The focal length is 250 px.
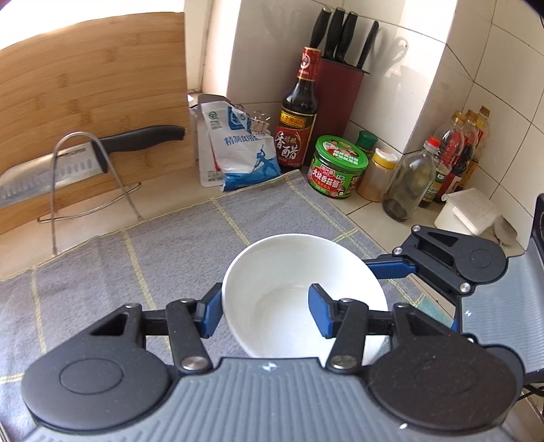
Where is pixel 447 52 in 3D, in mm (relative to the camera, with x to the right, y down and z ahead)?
(320, -317, 283)

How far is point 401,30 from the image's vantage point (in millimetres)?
316

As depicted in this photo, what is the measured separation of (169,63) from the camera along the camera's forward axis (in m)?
0.276

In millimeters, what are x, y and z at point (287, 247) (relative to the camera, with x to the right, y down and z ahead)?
(13, 13, 183)

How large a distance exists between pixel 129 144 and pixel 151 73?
104mm

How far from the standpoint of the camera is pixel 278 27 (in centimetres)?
35.9

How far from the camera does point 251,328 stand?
0.150 metres

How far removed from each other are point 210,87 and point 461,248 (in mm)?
490

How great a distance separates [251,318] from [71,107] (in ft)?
1.049

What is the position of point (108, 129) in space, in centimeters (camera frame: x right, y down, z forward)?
(-20.6, -12.7, 25.9)

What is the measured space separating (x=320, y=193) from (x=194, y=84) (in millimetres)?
342

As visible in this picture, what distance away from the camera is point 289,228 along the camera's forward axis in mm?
374

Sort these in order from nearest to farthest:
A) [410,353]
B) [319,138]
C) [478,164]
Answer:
[410,353]
[319,138]
[478,164]

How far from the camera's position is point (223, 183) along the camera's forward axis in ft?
1.391

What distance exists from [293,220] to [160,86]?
0.919ft

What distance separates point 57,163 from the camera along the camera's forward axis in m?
0.222

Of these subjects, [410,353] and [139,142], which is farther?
[139,142]

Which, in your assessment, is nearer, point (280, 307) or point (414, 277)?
point (280, 307)

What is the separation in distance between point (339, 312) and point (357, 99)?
1.624 ft

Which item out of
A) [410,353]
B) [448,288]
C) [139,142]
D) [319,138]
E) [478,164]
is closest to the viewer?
[410,353]

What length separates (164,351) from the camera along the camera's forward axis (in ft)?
0.712

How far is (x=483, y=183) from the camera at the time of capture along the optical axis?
59.7 cm

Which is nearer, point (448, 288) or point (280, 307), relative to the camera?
point (448, 288)
